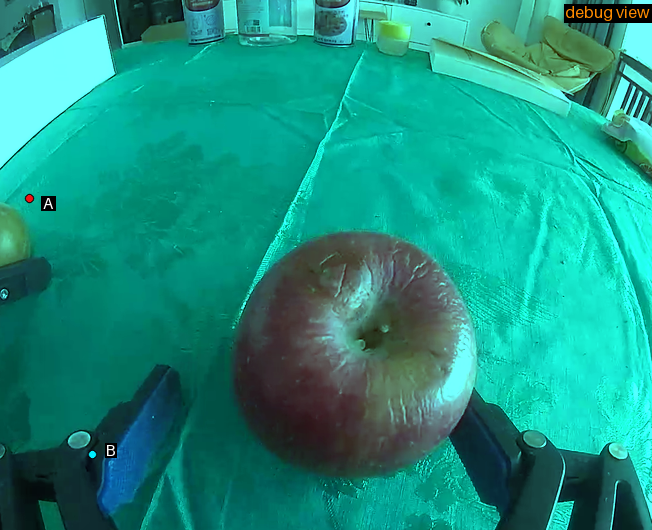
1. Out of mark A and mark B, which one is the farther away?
Mark A, it's more distant.
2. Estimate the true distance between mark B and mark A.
Around 9.1 inches, point to point.
